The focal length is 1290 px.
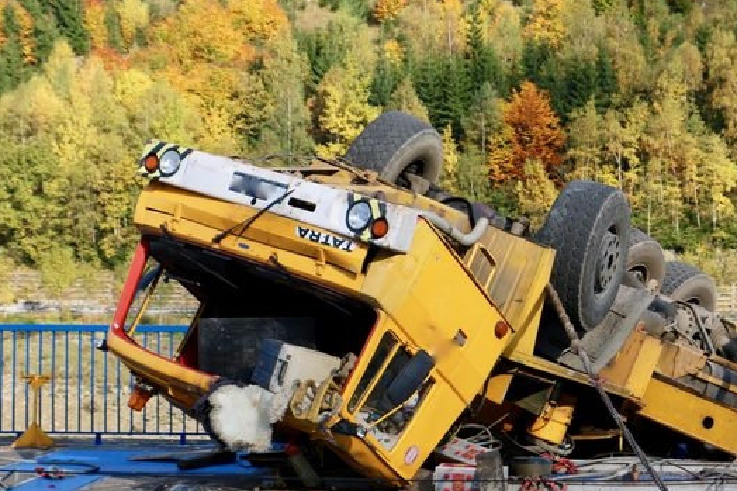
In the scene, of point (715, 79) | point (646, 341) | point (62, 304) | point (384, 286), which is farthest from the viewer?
point (715, 79)

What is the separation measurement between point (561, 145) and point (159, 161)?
6636cm

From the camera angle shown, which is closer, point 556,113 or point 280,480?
point 280,480

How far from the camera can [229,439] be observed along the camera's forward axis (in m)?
9.52

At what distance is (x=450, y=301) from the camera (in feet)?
32.2

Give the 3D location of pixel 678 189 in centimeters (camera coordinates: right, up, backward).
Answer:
(1607, 294, -6616)

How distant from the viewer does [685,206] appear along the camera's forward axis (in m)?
66.9

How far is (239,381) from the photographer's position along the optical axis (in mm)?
10012

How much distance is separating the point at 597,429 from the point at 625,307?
138cm

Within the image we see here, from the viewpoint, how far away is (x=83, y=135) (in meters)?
72.6

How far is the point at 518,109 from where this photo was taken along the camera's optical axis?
76.3 metres

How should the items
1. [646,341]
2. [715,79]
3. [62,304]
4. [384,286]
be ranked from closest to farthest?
[384,286] < [646,341] < [62,304] < [715,79]

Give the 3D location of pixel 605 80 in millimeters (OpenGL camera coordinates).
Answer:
(14322, 9962, -77621)

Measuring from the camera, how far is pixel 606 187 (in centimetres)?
1122

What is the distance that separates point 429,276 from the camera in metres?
9.63

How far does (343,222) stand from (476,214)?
178cm

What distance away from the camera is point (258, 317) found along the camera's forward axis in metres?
10.7

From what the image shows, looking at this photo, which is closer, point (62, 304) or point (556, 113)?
point (62, 304)

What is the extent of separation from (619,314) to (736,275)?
156ft

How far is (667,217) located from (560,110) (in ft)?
46.7

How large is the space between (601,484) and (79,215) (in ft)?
189

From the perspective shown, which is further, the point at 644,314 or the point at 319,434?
the point at 644,314

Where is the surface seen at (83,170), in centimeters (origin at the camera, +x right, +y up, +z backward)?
(-1454, 380, -6751)
